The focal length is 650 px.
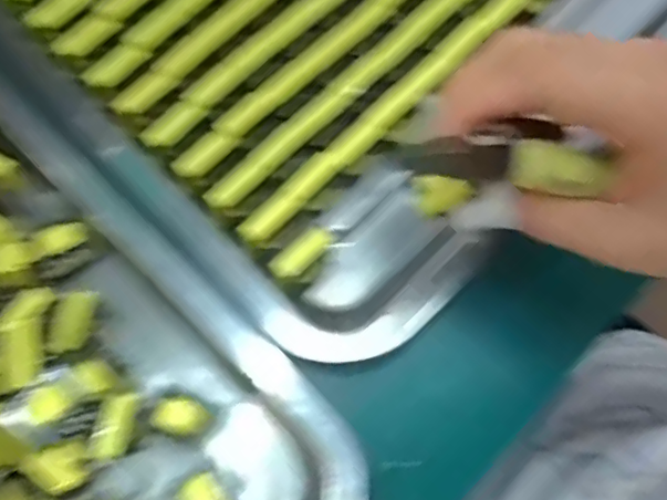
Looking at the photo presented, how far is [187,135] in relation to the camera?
0.946 ft

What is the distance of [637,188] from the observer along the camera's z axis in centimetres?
20.9

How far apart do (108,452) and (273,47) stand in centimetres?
18.7

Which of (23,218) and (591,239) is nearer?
(591,239)

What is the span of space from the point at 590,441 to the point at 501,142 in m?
0.226

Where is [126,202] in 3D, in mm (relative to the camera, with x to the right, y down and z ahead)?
(-88, -20, 278)

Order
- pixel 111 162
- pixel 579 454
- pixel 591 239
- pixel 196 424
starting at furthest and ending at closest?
pixel 579 454 > pixel 111 162 > pixel 196 424 > pixel 591 239

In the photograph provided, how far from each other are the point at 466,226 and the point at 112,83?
17.3 cm

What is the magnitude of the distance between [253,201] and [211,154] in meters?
0.027

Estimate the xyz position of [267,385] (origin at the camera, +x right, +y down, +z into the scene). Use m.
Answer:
(-0.026, 0.054, 0.258)

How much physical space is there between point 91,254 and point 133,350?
4.5 cm

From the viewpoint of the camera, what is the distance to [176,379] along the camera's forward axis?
282 millimetres

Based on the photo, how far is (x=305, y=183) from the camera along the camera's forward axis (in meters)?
0.277

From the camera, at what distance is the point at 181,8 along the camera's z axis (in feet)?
0.994

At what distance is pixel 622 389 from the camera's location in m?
0.393

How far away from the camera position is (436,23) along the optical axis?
1.009ft

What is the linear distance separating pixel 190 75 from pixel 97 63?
0.139ft

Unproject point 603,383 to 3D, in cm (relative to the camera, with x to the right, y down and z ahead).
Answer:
(16.4, 8.1, 40.2)

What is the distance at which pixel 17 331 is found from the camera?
0.792 ft

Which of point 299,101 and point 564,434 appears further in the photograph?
point 564,434

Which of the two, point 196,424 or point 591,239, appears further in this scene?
point 196,424

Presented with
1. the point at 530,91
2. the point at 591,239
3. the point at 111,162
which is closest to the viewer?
the point at 530,91

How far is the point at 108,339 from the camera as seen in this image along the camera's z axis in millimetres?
278
